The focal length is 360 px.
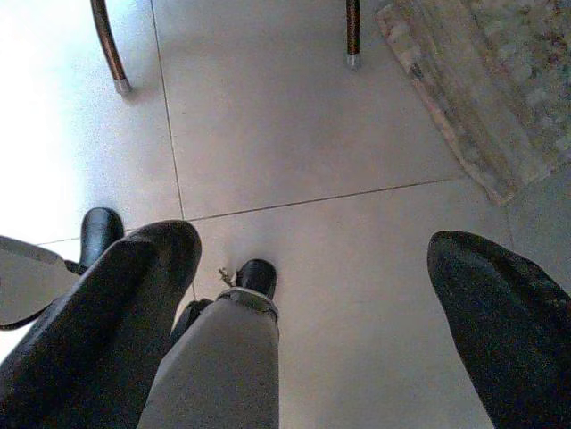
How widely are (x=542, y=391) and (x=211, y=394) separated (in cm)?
11.6

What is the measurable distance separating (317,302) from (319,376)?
12.8cm

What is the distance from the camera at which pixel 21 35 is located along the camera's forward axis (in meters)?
0.60

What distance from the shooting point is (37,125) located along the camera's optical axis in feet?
1.97

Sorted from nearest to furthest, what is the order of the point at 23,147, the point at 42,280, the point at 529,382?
1. the point at 529,382
2. the point at 42,280
3. the point at 23,147

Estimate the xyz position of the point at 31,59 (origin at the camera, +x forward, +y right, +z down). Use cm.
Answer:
(60.0, -42.3, -25.0)

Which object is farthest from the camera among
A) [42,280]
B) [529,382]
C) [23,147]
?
[23,147]

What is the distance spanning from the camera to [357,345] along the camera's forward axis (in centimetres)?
62.0

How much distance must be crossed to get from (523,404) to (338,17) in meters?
0.66

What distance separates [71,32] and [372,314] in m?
0.69

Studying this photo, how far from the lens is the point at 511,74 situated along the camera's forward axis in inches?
24.87

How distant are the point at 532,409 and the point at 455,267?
0.03 metres

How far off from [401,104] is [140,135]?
0.45 metres

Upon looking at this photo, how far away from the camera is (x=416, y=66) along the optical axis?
62.8 centimetres

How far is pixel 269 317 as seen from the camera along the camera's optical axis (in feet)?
1.01

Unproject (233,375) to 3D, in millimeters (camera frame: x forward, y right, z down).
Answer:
(159, -23, 73)

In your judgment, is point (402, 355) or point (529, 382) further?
point (402, 355)

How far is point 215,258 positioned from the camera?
614mm

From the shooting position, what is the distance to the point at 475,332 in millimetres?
79

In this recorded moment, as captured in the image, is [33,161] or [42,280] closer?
[42,280]

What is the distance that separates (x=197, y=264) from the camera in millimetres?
104

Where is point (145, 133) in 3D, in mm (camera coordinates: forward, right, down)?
(605, -235, -128)

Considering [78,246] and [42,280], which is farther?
[78,246]
